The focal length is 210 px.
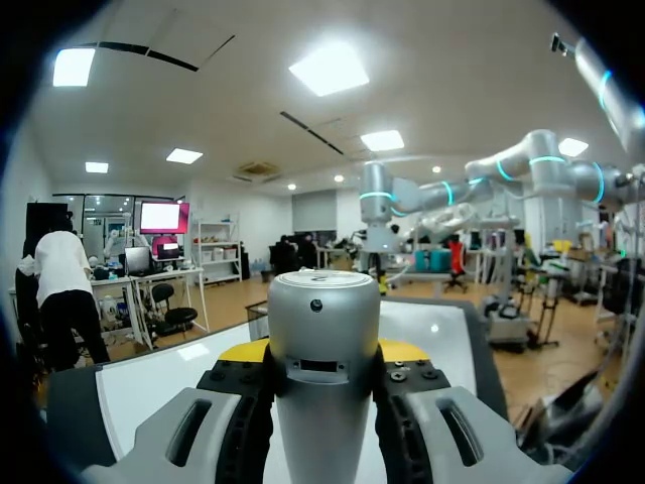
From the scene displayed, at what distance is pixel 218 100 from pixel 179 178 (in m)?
3.231

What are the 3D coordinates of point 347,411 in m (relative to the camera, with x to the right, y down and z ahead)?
(0.008, 0.070, 0.073)

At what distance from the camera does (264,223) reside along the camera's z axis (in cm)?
583.1

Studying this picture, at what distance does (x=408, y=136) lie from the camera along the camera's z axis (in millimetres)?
2902

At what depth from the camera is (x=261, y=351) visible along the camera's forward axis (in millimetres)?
88

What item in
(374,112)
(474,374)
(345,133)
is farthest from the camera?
(345,133)

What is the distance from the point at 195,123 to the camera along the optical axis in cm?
212.0

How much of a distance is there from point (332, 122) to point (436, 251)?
222.8cm

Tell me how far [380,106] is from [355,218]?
3441mm

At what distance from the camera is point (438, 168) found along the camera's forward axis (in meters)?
3.924

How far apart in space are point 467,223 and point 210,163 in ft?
14.389

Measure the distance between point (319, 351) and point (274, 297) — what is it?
0.028 m

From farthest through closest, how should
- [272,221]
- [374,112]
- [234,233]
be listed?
[272,221] → [234,233] → [374,112]

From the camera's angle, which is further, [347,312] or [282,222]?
[282,222]

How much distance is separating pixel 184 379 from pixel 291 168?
15.384 feet

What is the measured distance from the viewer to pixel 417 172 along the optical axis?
4350 mm

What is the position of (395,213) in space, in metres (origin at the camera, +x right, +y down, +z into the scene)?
(0.222, -0.119, 0.669)

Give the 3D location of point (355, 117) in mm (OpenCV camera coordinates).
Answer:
(368, -1775, 2460)

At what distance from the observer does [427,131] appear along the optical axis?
2.643 meters

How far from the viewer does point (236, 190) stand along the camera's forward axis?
5140 mm

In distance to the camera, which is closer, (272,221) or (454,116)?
(454,116)

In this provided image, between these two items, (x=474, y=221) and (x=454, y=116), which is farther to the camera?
(x=454, y=116)

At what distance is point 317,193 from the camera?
19.156 ft
